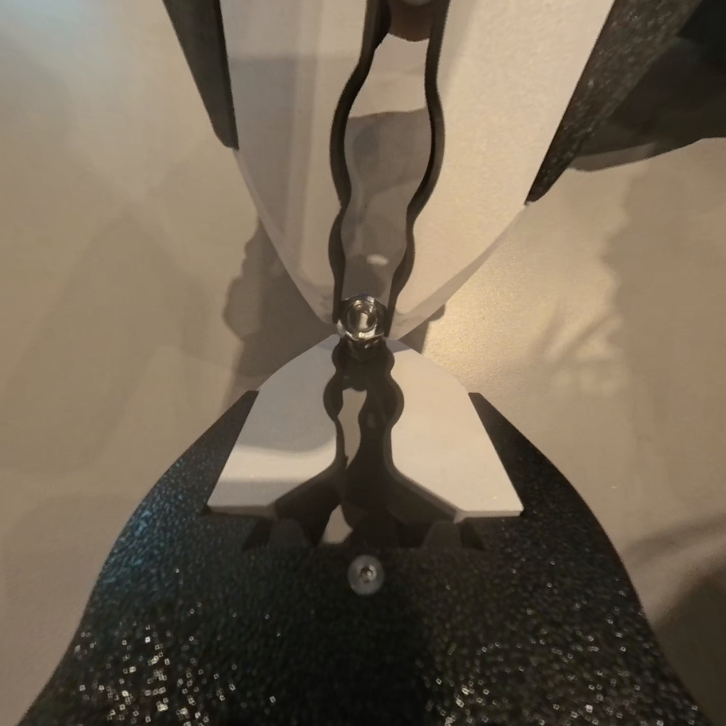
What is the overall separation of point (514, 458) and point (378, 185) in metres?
0.15

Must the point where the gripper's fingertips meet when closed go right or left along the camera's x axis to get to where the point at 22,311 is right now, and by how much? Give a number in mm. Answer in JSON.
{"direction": "left", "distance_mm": 170}

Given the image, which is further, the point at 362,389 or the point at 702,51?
the point at 702,51

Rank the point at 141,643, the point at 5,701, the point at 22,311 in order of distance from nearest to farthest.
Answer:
the point at 141,643 → the point at 5,701 → the point at 22,311

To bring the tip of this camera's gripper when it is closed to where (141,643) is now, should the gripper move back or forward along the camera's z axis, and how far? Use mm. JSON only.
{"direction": "back", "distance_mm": 102}

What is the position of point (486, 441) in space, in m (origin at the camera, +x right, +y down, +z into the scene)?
(0.032, 0.020, 0.079)

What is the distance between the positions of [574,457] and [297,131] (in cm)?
16.1

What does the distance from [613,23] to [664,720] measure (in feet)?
0.34

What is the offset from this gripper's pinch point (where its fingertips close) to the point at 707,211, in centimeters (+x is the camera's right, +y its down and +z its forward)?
(18.1, -7.1, 1.7)

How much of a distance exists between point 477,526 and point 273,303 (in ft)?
0.43

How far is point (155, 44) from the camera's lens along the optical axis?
18.4 cm

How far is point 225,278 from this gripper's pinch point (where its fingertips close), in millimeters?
79

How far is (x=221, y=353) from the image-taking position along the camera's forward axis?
0.15 m

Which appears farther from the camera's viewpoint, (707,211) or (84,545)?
(707,211)

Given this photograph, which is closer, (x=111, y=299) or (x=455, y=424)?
(x=455, y=424)

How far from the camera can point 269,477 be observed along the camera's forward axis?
0.228ft

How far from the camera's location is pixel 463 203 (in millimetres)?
71

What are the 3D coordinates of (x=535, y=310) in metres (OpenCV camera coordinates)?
(0.086, -0.026, 0.151)

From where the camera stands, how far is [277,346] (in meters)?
0.15

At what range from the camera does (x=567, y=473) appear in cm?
13.6

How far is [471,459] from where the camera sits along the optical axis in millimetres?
74

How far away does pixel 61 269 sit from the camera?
0.16 metres

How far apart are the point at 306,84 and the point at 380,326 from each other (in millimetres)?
66

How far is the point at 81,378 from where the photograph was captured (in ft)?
0.48

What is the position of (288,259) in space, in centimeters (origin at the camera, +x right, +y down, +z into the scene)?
(-2.2, -3.0, 8.9)

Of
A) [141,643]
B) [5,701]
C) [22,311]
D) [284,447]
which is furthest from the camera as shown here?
[22,311]

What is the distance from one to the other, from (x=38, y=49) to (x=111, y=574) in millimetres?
301
